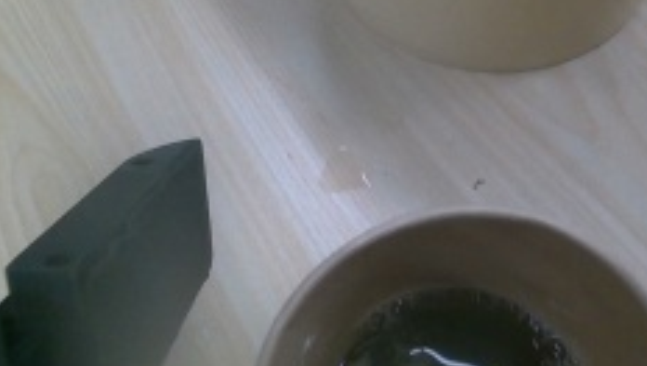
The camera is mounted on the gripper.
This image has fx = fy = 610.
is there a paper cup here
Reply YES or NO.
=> YES
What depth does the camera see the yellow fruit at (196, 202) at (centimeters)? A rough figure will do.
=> yellow fruit not visible
